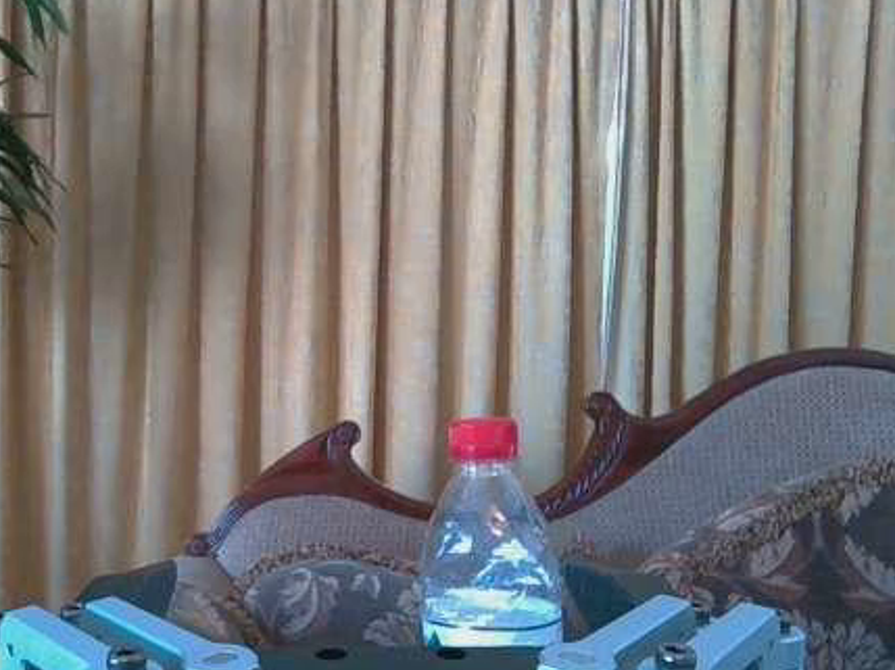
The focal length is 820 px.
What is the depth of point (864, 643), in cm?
143.3
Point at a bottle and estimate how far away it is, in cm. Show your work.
Position in the image: (489, 539)
Edges: (428, 535), (545, 535)
Apparent span = 545 − 428 = 117 px
Real span ≈ 5.4 cm
Distance from the camera = focal length × real span / apparent span = 820 × 5.4 / 117 = 37.8 cm
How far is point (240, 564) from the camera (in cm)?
171.0
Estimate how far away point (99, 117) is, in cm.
235.0
